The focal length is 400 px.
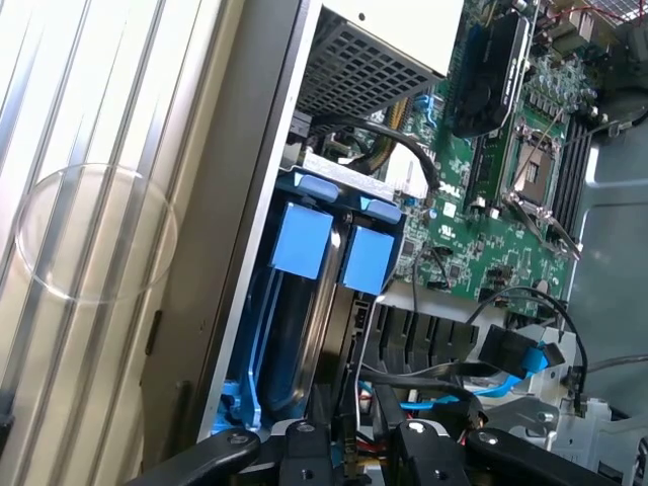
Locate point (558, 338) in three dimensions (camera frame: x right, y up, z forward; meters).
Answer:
(0.188, -0.073, 0.316)

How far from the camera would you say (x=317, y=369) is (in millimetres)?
169

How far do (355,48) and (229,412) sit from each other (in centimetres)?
16.8

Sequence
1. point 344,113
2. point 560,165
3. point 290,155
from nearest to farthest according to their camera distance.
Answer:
point 290,155
point 344,113
point 560,165

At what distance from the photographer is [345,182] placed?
6.47 inches

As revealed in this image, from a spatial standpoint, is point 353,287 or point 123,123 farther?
point 123,123

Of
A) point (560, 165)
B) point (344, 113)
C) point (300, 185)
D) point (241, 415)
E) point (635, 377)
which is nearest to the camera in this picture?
point (300, 185)

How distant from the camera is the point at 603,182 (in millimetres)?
442

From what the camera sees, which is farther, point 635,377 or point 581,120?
point 581,120

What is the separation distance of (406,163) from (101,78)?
233 millimetres

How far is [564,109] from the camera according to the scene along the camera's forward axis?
432 mm

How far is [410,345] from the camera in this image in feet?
0.857

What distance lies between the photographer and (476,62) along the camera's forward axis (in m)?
0.332

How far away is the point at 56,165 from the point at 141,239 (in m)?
0.070

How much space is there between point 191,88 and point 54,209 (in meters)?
0.125

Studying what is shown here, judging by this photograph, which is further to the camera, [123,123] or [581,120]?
[581,120]

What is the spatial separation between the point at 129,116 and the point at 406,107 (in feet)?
0.616

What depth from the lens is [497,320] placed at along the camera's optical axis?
42.2cm

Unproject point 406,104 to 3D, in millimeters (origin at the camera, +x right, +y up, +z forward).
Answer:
(51, 88, 245)

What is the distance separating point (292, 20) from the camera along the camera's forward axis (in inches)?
5.66

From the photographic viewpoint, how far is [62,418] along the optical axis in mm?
261

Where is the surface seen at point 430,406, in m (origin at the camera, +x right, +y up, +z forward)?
(0.061, -0.090, 0.225)

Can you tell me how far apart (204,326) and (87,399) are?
18.6 cm
